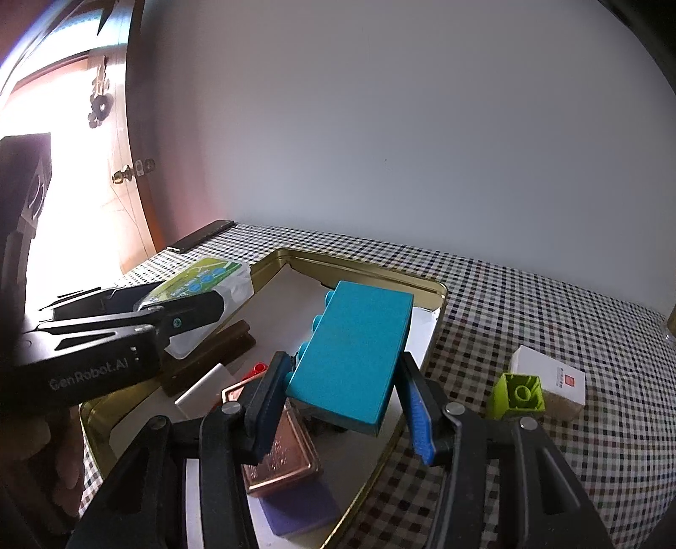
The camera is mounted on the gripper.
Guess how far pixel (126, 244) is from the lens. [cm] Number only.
81.3

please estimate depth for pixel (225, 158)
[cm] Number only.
51.6

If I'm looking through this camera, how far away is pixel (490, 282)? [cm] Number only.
30.9

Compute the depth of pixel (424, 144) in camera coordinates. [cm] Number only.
32.2

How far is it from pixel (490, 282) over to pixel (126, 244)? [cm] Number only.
123.7

